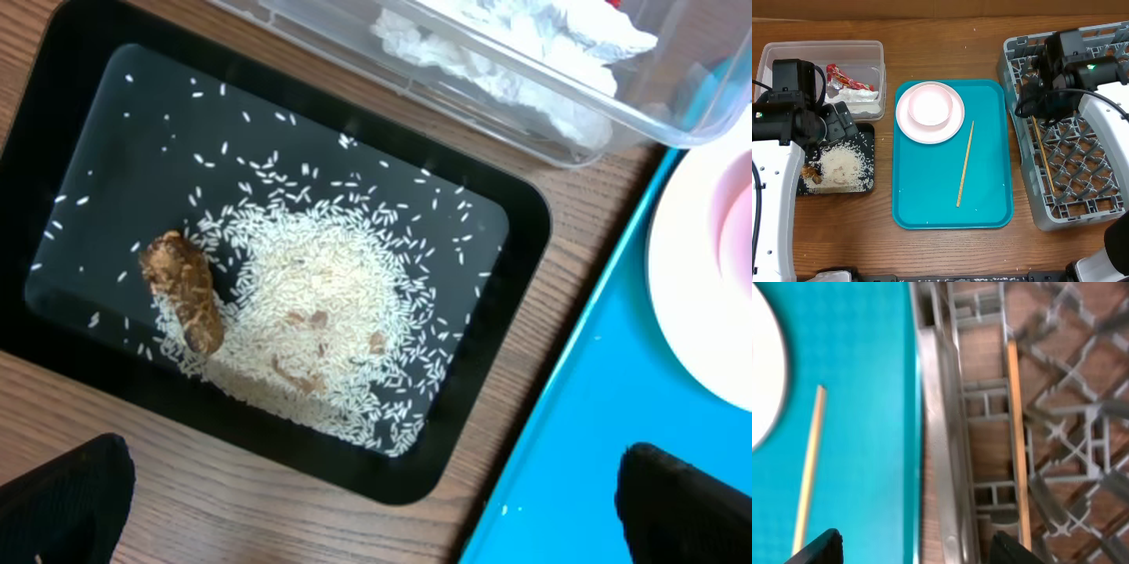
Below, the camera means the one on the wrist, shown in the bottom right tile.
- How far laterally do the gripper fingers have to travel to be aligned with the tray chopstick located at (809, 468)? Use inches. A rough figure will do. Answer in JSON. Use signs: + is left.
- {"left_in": 4}
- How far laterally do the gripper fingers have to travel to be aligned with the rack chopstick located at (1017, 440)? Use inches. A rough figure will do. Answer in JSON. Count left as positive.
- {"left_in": -3}
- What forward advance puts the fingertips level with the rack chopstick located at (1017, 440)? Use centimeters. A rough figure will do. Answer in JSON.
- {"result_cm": 13}
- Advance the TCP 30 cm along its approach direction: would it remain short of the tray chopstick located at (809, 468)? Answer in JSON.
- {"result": false}
